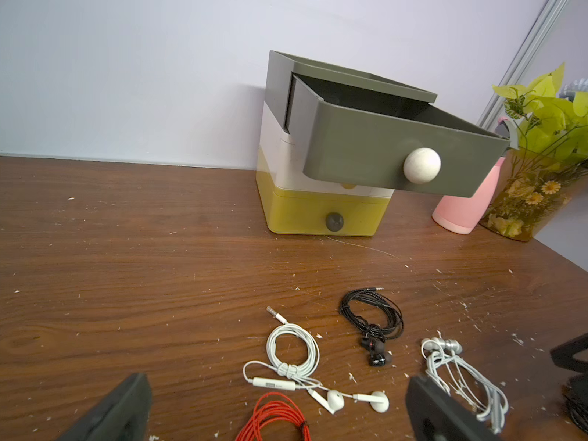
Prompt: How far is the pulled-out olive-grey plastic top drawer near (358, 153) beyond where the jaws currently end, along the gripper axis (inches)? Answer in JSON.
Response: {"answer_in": 6.5}

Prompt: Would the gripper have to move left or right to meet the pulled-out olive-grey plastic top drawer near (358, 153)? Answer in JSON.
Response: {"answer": "right"}

